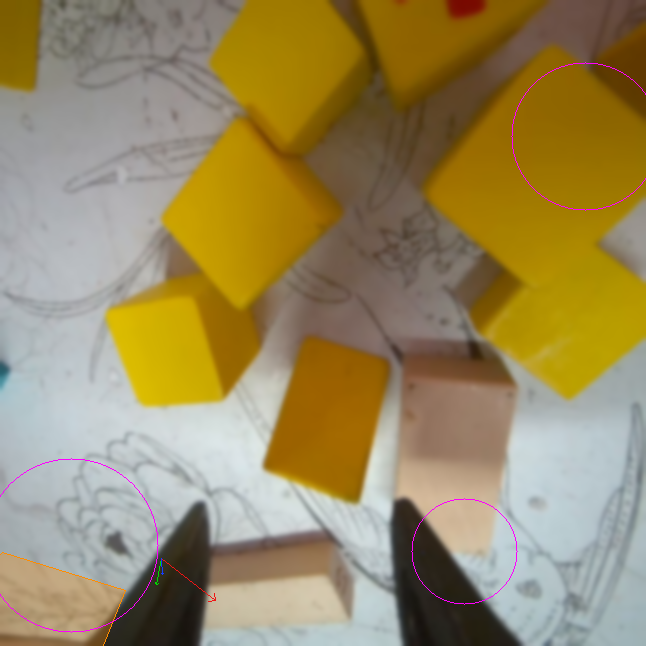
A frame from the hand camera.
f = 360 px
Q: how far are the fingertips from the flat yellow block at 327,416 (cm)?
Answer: ~2.9 cm
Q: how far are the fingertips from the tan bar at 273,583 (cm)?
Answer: ~7.1 cm
